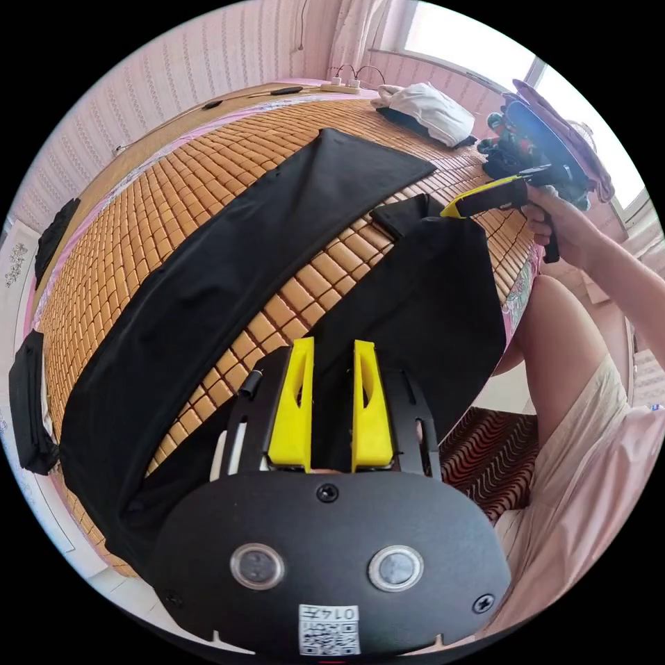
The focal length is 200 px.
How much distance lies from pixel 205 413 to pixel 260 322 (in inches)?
4.38

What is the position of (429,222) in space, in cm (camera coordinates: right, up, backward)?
(13.3, 15.4, -22.8)

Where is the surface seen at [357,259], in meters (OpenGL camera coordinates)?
(0.029, 0.086, -0.222)

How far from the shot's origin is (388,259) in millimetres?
215

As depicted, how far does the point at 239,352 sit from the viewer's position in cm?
18.3

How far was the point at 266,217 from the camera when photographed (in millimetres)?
224

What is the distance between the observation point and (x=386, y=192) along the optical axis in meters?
0.258

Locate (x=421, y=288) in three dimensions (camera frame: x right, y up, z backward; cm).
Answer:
(9.9, 4.9, -20.4)

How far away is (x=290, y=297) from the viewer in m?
0.203

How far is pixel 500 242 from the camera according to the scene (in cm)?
26.9

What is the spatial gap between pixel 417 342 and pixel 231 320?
0.191 meters

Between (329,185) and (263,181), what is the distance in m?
0.107

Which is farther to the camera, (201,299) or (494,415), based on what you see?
(494,415)

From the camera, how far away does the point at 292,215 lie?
0.745 feet

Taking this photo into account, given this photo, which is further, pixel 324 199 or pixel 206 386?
pixel 324 199

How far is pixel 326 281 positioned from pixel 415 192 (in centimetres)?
24.9

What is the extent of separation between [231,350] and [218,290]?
0.069 meters

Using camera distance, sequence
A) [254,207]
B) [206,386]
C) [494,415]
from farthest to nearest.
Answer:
[494,415] → [254,207] → [206,386]

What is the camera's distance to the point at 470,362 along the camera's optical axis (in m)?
0.182

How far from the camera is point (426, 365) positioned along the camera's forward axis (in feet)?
0.589

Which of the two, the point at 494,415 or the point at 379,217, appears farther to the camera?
the point at 494,415

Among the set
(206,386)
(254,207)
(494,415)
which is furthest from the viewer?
(494,415)

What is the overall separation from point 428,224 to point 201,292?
295mm
